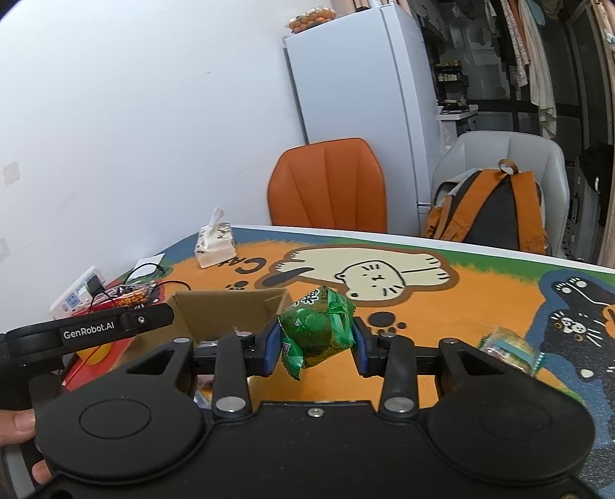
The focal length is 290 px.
Question: How far back is the point at 455,68 relative to the green snack packet at 317,332, as seen by the camera, in mm? Return JSON.
Answer: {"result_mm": 2103}

Question: The point at 348,166 vs the point at 81,321: how much deeper into the scene is the first, in mm? Return JSON.
Answer: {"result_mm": 970}

Question: please estimate depth for the point at 526,305
In mm, please. Return JSON.
Answer: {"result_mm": 303}

Question: Depth of the point at 382,135 from the viewer, in mm? Return JSON.
Answer: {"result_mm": 1051}

